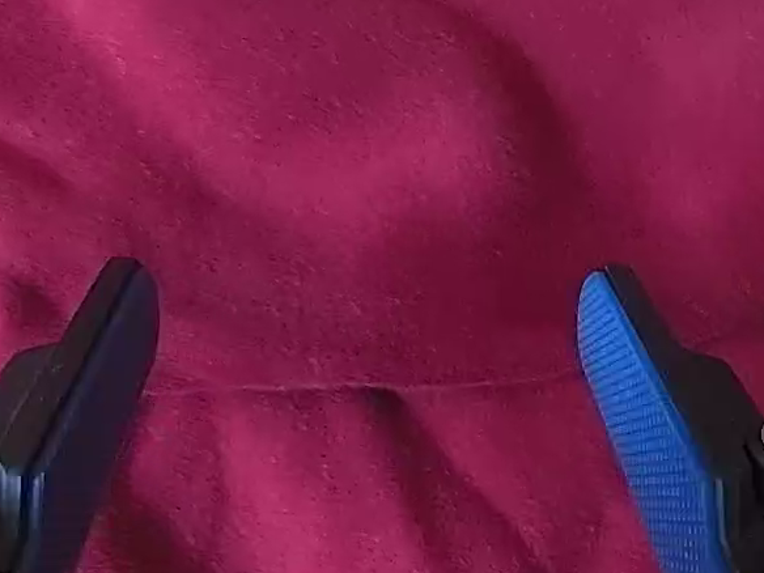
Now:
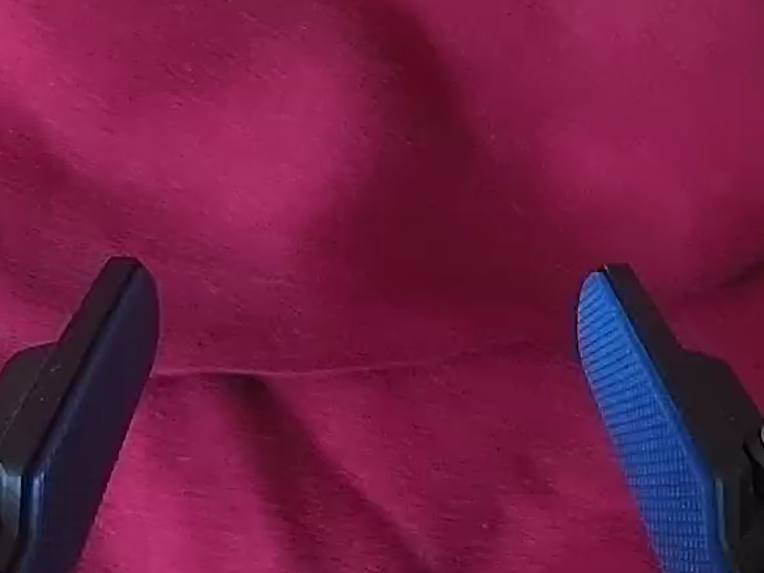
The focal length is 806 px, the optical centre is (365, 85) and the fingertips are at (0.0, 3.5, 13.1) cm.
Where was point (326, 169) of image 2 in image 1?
[458, 200]
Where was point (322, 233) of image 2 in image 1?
[451, 259]
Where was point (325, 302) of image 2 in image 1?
[451, 322]
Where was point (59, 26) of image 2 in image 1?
[212, 60]
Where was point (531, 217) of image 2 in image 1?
[633, 247]
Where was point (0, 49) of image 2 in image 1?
[155, 80]
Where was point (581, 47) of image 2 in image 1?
[676, 91]
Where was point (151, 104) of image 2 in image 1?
[299, 135]
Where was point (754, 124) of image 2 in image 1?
out of view
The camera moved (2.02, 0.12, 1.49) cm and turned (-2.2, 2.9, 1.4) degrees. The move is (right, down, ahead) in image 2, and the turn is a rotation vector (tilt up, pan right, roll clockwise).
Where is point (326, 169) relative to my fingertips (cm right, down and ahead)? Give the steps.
Same point in image 1: (458, 200)
Lens distortion: small
With the camera's turn undone = (458, 200) rotated by (2.2, -2.9, -1.4) degrees = (419, 166)
Disparity in x = 419 - 326 = 93 px
Pixels from centre = 419 - 365 = 54 px
Depth = (focal length · move right - pixels from centre · move ahead) / disparity = (806 · 2.02 - 54 · 1.49) / 93 = (1628.12 - 80.46) / 93 = 1547.66 / 93 = 16.6 cm
Right of the camera = (x - centre x) · depth / focal length = (326 - 365) · 16.6 / 806 = -0.8 cm
Down from the camera = (y - centre y) · depth / focal length = (169 - 85) · 16.6 / 806 = 1.7 cm
From the fingertips = (right, down, depth) - fingertips = (-0.8, 1.7, 16.6) - (0.0, 3.5, 13.1) = (-0.8, -1.8, 3.5) cm
Is that point where the fingertips would close? no
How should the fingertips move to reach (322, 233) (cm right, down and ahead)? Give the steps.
Same point in image 1: (451, 259)
Lens distortion: small
With the camera's turn undone = (451, 259) rotated by (2.2, -2.9, -1.4) degrees = (413, 225)
Disparity in x = 413 - 322 = 91 px
Pixels from centre = 413 - 365 = 48 px
Depth = (focal length · move right - pixels from centre · move ahead) / disparity = (806 · 2.02 - 48 · 1.49) / 91 = (1628.12 - 71.52) / 91 = 1556.6 / 91 = 17.1 cm
Right of the camera = (x - centre x) · depth / focal length = (322 - 365) · 17.1 / 806 = -0.9 cm
Down from the camera = (y - centre y) · depth / focal length = (233 - 85) · 17.1 / 806 = 3.1 cm
From the fingertips = (right, down, depth) - fingertips = (-0.9, 3.1, 17.1) - (0.0, 3.5, 13.1) = (-0.9, -0.4, 4.0) cm
Is that point where the fingertips would close? no
